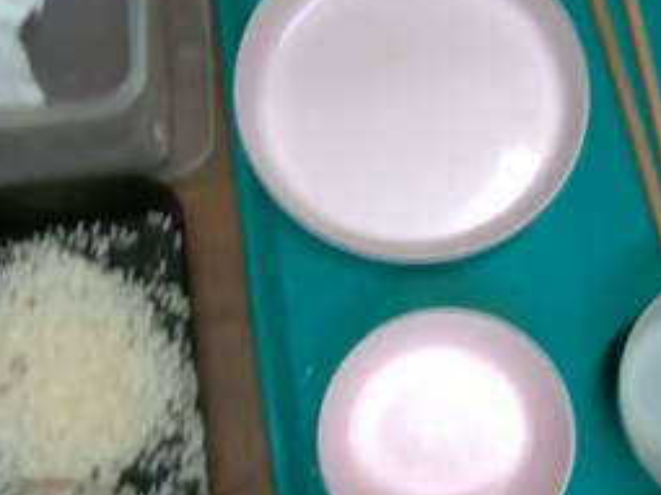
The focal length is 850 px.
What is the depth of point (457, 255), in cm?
43.2
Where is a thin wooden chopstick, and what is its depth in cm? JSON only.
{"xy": [646, 174], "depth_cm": 46.5}
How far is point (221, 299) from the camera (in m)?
0.44
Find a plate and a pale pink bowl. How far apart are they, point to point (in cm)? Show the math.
Plate: pixel (410, 63), depth ≈ 46.1 cm
Pale pink bowl: pixel (444, 434), depth ≈ 43.4 cm
Offset across the image ≈ 20.0 cm
Depth offset = 46.1 − 43.4 = 2.7 cm
Total distance = √(offset across the image² + depth offset²) = √(20.0² + 2.7²) = 20.2 cm
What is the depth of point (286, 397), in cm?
42.9
